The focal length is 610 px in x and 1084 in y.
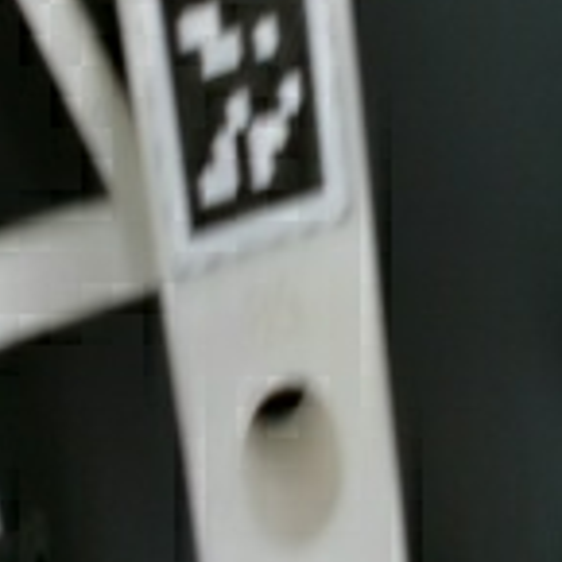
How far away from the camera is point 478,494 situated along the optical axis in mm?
128

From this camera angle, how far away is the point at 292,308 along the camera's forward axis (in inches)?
3.57

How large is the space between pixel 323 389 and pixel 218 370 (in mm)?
16

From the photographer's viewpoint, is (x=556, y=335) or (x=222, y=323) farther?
(x=556, y=335)

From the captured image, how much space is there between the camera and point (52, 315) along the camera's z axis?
96mm

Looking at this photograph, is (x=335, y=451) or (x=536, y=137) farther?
(x=536, y=137)

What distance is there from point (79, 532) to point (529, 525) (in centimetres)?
9.2

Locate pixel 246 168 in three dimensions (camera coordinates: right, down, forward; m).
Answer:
(-0.005, -0.009, 0.087)

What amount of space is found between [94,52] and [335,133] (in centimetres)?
3.8

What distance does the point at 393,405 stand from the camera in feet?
0.403

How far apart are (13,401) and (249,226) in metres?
0.055

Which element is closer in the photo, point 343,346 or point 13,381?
point 343,346

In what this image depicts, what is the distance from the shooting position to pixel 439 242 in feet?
0.392

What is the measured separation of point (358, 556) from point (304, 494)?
10 mm

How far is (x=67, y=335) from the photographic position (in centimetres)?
11.4

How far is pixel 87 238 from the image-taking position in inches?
3.73

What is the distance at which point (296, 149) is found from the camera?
0.088 meters

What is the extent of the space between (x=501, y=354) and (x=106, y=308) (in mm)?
78

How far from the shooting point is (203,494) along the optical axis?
0.092 meters

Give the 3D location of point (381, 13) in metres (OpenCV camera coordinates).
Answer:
(0.019, -0.028, 0.112)

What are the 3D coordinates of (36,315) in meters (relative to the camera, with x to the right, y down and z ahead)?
(-0.038, 0.003, 0.095)
